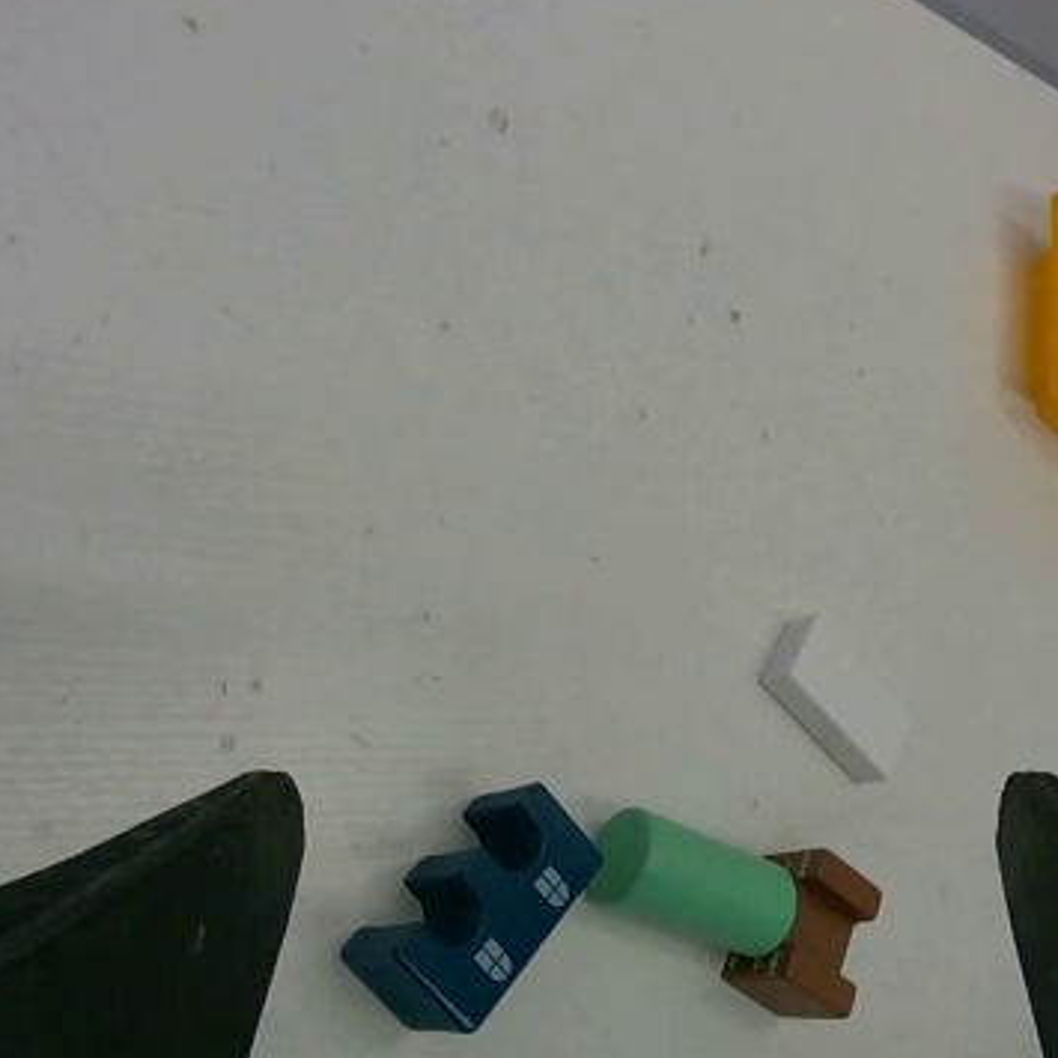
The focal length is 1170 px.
Question: Is the green cylinder at 666,874 on the right-hand or left-hand side of the blue block at 493,898 in this picture?
Answer: right

Question: Taking the brown block at 797,982 as the fixed target, in which direction, right or left, must the blue block at 493,898 travel within the frame?
Answer: right

Question: Would the white block at 832,695 need to be nudged right or left to be horizontally centred in the image?
Answer: left

